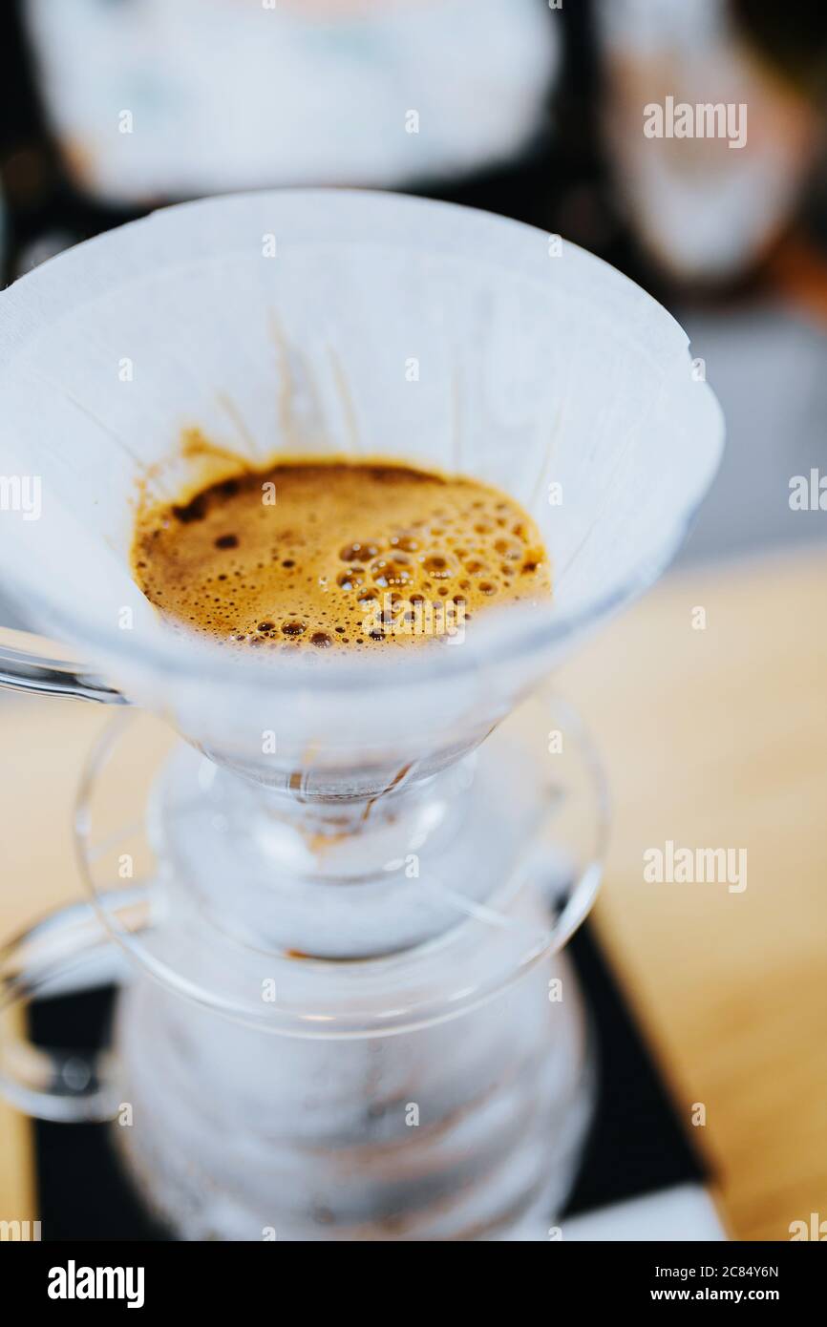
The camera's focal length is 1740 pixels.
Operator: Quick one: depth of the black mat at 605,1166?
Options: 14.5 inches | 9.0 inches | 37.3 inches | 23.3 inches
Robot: 14.5 inches
